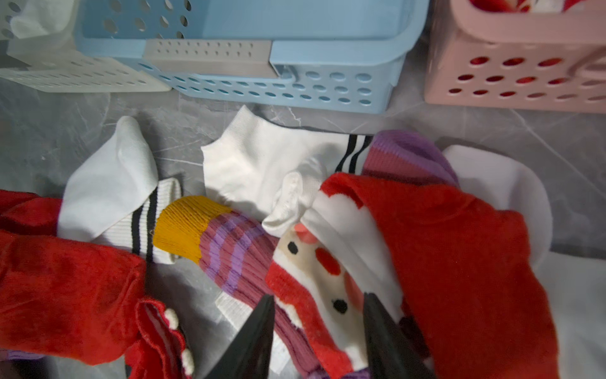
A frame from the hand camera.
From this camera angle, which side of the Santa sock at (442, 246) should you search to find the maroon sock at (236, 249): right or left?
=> Left.
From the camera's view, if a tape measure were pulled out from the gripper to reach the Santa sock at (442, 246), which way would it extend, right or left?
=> Right.
